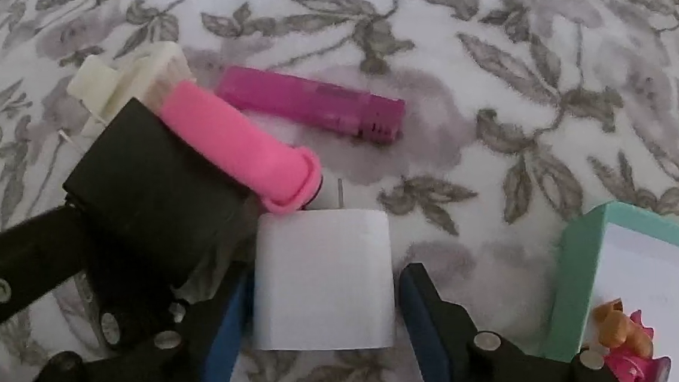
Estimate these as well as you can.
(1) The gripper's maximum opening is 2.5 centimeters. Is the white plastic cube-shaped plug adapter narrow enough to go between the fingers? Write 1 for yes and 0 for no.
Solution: 0
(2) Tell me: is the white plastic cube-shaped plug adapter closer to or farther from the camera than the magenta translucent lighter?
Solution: closer
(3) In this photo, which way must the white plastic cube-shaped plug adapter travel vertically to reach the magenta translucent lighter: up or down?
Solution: up
